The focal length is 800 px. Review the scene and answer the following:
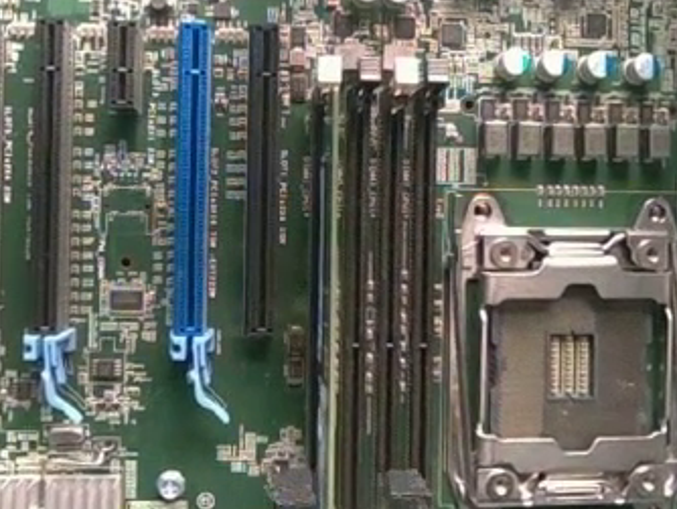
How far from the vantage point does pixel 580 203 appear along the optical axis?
252 millimetres

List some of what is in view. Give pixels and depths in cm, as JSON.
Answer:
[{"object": "CPU socket", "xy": [566, 374], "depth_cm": 25.3}]

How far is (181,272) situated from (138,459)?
0.058m

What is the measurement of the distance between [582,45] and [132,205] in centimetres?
14.8

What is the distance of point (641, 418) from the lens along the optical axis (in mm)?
256

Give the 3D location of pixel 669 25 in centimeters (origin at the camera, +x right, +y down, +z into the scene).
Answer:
(10.6, -7.3, 25.2)

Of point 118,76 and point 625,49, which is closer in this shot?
point 118,76

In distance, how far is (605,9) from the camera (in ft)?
0.818

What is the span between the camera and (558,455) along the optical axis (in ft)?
0.822

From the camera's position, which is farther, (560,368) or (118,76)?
(560,368)

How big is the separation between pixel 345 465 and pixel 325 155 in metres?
0.093

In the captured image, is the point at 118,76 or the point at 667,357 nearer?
the point at 118,76

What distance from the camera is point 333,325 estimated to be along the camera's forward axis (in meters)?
0.231

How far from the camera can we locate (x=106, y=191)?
235 mm

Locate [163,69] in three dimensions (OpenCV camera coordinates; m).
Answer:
(-0.053, -0.055, 0.235)

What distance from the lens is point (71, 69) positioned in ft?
0.753

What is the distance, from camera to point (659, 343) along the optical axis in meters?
0.255

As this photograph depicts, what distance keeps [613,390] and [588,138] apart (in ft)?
0.257
